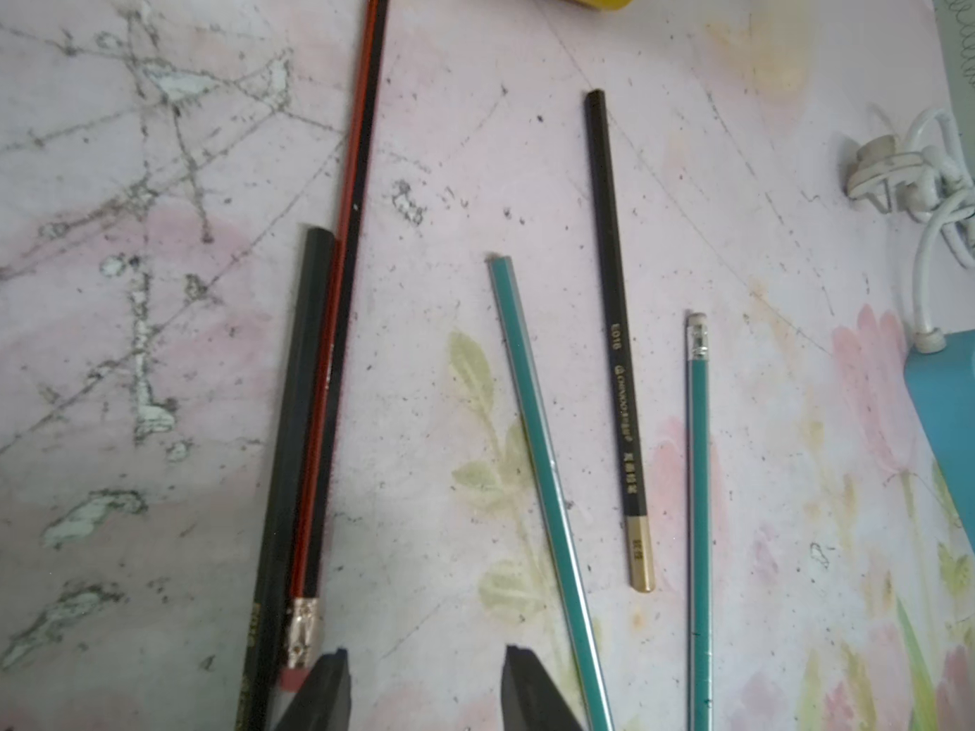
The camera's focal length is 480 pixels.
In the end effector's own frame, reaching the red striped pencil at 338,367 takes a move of 23 millimetres to the left, 41 millimetres up and 54 millimetres forward.
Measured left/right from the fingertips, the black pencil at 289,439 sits 33 millimetres to the left.
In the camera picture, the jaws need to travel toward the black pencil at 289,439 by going up.
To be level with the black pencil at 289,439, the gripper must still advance 38 millimetres.
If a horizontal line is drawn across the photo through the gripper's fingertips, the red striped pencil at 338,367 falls above it.
